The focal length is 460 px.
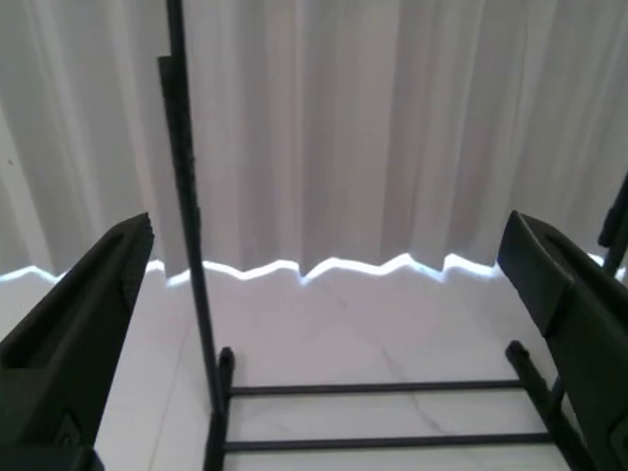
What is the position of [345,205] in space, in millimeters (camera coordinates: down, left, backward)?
(-90, -92, -1375)

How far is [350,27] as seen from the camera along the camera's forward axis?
44.26 inches

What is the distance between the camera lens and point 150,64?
3.670 ft

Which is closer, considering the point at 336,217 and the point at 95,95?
the point at 95,95

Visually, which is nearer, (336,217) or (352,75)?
(352,75)

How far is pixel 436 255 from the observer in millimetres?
1444

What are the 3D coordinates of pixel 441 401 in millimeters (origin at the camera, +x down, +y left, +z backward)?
(374, -286, -1043)

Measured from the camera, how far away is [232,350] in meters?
1.143

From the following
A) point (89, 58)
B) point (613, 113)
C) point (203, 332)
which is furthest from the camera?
point (613, 113)

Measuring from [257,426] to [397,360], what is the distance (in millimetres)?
386

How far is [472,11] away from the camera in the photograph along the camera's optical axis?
1.125 m

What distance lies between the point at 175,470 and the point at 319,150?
2.792 ft

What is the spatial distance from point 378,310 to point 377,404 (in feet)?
1.053

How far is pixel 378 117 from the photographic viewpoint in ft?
4.054

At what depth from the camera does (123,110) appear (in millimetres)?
1182

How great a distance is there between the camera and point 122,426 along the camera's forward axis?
94.5 cm

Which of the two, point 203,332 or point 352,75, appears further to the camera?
point 352,75

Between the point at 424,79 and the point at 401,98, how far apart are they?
7.1 cm

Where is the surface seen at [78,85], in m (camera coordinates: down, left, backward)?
(-0.380, 0.595, -1.131)

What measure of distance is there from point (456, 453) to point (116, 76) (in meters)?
1.168

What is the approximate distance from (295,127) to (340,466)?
82.2 centimetres

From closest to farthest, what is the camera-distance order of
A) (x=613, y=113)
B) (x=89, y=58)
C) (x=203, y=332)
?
(x=203, y=332)
(x=89, y=58)
(x=613, y=113)

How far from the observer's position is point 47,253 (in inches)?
52.31
